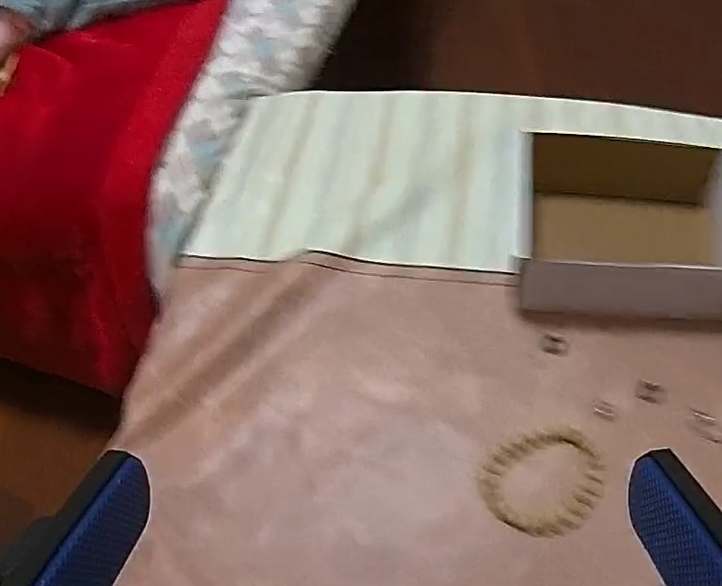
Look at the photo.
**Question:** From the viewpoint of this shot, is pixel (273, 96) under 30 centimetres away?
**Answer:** No

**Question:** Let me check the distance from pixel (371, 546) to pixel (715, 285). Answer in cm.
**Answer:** 29.3 centimetres

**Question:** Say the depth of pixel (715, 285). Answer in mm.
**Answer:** 347 millimetres

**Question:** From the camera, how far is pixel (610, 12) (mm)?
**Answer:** 1298 millimetres

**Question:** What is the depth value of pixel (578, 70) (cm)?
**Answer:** 119.1 centimetres

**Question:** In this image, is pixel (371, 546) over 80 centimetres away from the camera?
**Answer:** No

